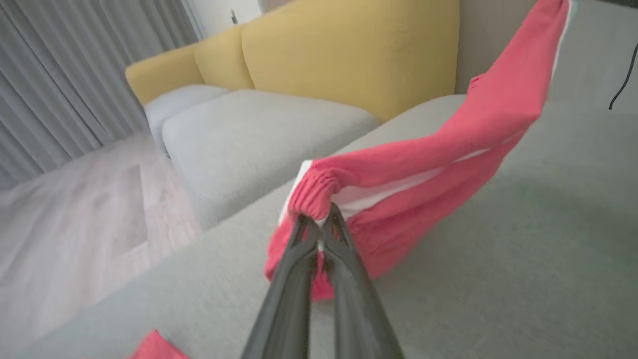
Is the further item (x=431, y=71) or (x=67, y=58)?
(x=67, y=58)

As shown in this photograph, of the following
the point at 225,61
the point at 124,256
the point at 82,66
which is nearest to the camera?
the point at 124,256

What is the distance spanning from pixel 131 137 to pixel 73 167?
1.971ft

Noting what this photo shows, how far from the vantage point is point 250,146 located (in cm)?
64.9

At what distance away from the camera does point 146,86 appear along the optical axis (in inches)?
84.24

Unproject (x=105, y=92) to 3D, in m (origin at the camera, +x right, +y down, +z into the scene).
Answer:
(-2.317, -1.062, 2.547)

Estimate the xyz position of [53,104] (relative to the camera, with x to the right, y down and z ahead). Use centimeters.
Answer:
(-269.5, -87.2, 232.3)

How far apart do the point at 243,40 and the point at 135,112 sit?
2227 mm

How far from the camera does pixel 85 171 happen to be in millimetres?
2063

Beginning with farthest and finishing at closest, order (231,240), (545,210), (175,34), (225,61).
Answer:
(175,34)
(225,61)
(231,240)
(545,210)

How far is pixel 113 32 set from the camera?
241.2 centimetres

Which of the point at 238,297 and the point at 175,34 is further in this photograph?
the point at 175,34

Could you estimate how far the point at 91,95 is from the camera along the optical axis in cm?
247.9

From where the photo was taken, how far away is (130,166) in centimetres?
184.4

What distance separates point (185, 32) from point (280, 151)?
123.55 inches

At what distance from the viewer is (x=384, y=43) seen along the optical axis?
0.644 meters

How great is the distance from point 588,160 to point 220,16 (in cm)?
257.8

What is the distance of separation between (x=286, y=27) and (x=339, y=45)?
1.079ft

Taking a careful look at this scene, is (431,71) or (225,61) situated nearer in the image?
(431,71)

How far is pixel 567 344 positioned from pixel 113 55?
143.77 inches

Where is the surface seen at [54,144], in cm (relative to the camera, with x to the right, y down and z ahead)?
(-278.1, -48.7, 241.8)

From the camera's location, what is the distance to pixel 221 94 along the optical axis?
152.8 cm

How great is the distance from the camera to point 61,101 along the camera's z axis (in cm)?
235.4
